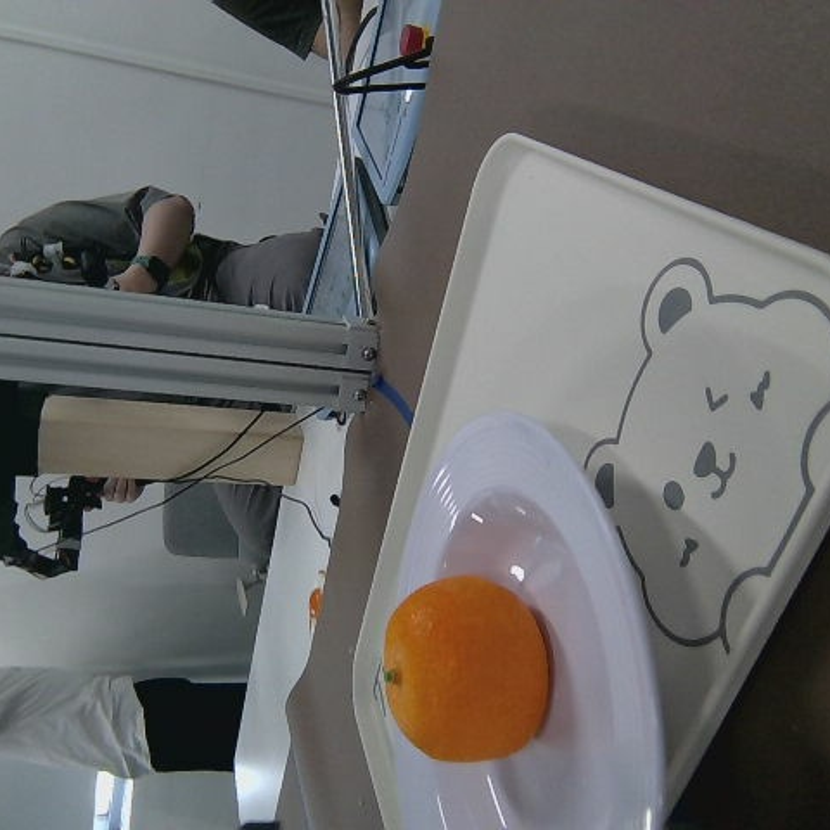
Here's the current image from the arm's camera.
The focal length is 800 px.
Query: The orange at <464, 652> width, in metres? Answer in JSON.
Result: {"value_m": 0.065}
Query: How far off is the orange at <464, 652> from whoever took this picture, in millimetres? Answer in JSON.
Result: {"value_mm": 304}
